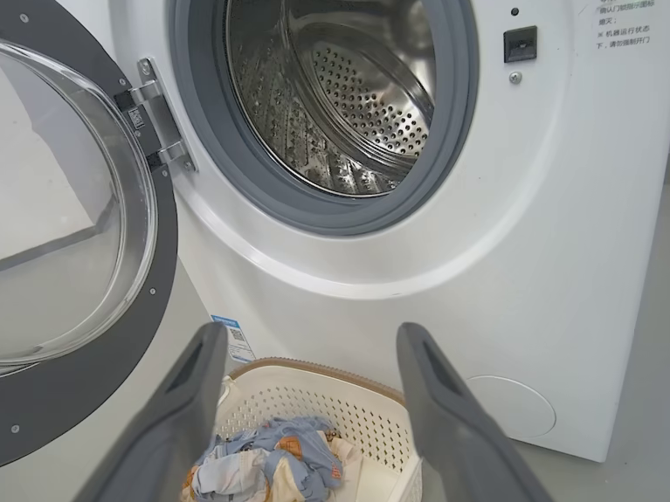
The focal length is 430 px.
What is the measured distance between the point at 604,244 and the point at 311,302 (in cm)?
32.0

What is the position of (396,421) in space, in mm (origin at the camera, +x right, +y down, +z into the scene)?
(66, 186, 467)

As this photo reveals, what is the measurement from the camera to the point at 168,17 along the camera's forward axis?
0.415 m

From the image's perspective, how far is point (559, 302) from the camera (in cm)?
37.2

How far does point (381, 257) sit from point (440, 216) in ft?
0.292

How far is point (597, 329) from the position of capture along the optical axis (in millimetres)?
368

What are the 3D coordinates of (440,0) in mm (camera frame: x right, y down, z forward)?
(73, -174, 306)

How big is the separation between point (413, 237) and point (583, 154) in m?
0.167

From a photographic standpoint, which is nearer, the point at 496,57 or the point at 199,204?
the point at 496,57

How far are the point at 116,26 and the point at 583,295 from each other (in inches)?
20.41

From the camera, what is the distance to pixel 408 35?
59.8cm

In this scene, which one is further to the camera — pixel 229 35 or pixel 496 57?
pixel 229 35

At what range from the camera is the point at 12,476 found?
62.3 cm

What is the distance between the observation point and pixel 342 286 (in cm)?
51.1

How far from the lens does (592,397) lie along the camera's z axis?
1.345 feet

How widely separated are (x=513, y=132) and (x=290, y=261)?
0.970 feet

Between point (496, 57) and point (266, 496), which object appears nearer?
point (496, 57)

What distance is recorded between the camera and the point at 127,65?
0.454 meters

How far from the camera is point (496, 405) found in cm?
47.8

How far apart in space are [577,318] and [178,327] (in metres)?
0.741

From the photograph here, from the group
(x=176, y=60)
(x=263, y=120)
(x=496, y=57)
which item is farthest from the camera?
(x=263, y=120)

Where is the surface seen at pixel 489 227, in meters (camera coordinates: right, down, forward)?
(0.132, -0.020, 0.381)

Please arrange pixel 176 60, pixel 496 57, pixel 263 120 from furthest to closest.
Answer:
pixel 263 120 → pixel 176 60 → pixel 496 57
